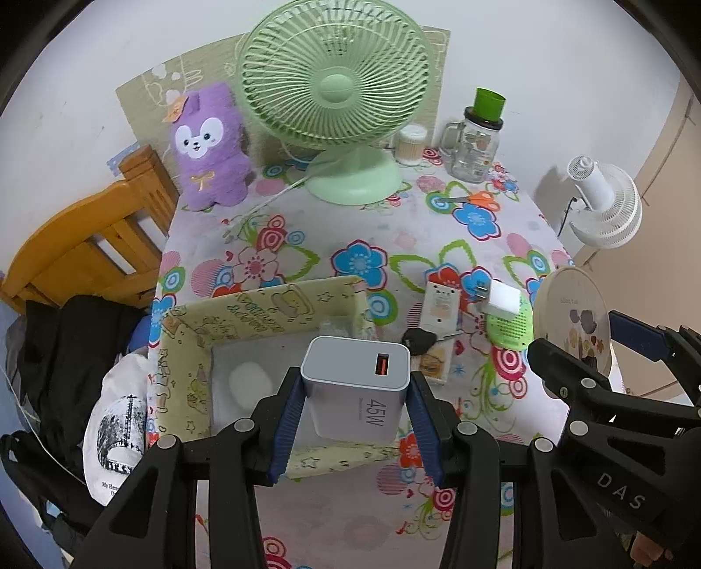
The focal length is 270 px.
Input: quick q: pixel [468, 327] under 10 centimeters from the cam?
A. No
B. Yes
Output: A. No
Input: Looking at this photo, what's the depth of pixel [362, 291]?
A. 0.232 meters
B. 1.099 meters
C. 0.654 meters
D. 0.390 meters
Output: A. 0.232 meters
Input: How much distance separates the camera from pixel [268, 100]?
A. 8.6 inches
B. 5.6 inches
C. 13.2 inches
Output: A. 8.6 inches
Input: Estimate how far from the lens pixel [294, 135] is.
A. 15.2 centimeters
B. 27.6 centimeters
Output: B. 27.6 centimeters
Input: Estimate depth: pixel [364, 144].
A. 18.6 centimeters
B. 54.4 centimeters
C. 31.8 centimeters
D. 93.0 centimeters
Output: C. 31.8 centimeters
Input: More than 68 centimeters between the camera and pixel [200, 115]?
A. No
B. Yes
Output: A. No
